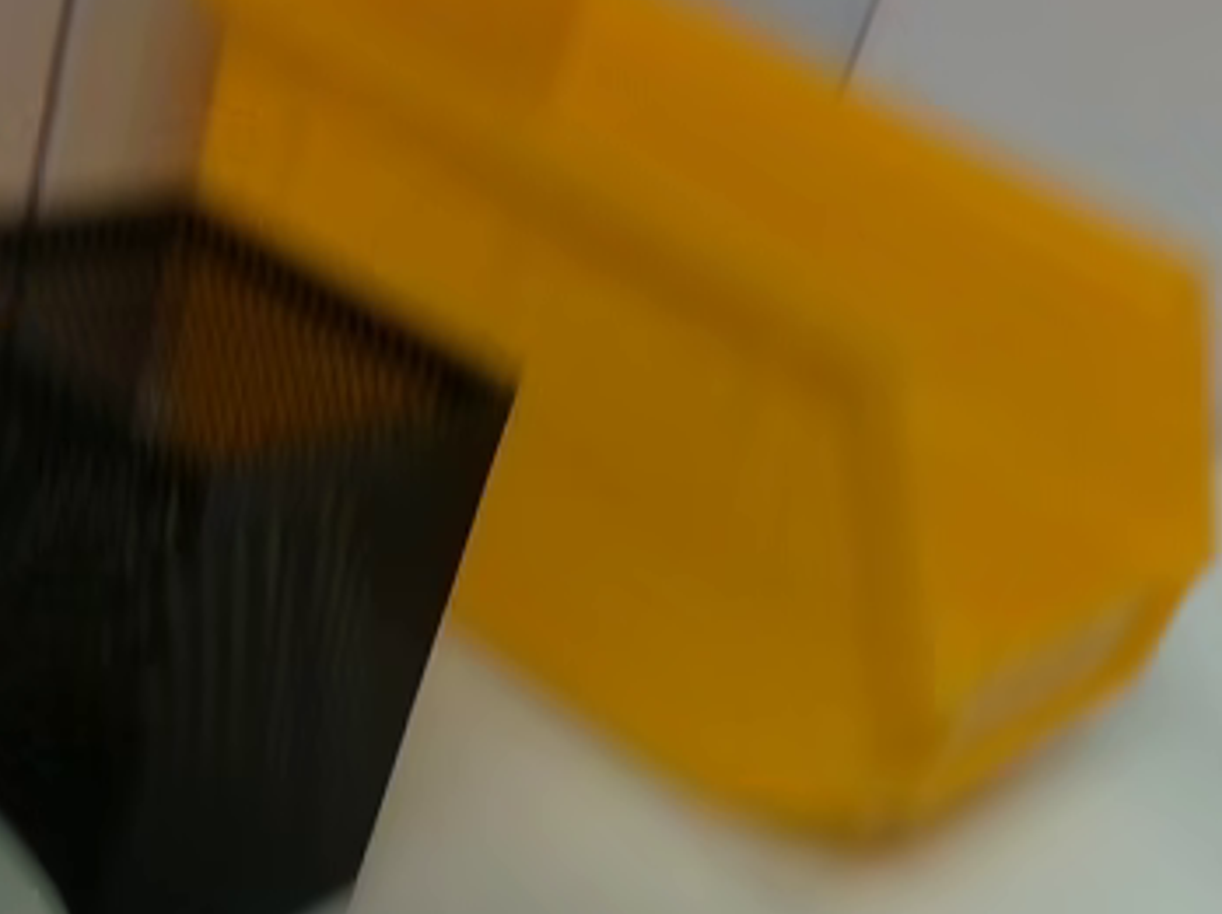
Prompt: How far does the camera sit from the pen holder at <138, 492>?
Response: 0.274 m

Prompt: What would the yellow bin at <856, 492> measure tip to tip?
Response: 0.241 m

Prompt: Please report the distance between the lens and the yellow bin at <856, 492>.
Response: 0.389 m

